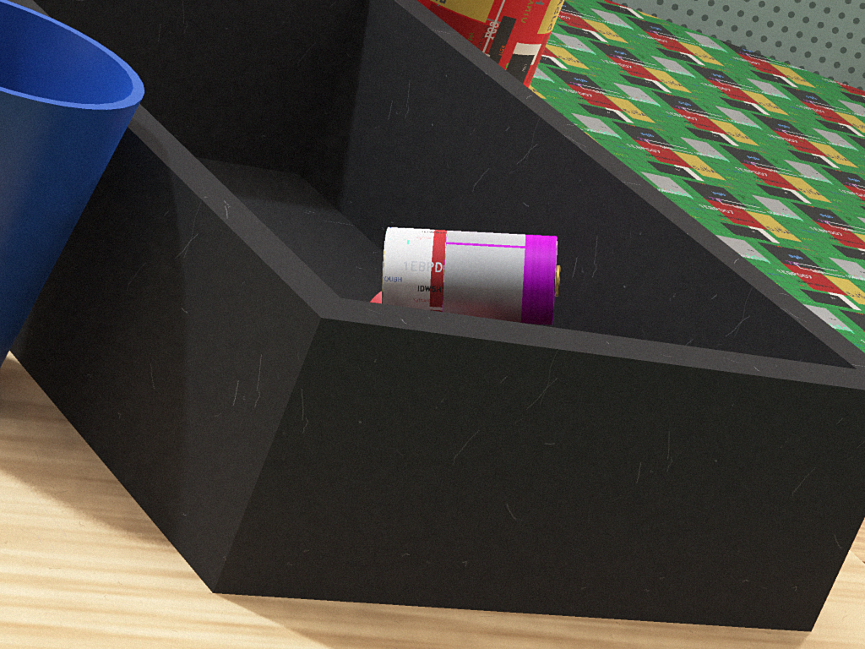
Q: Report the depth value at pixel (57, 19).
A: approx. 98.0 cm
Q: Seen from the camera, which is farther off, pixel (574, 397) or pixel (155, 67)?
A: pixel (155, 67)
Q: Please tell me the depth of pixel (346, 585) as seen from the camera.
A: approx. 75.8 cm
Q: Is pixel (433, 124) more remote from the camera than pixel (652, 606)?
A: yes
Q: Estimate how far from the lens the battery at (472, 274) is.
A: approx. 88.6 cm
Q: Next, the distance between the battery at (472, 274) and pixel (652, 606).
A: approx. 12.2 cm
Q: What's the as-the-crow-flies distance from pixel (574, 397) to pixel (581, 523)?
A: approx. 4.0 cm
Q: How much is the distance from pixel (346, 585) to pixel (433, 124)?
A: approx. 27.5 cm
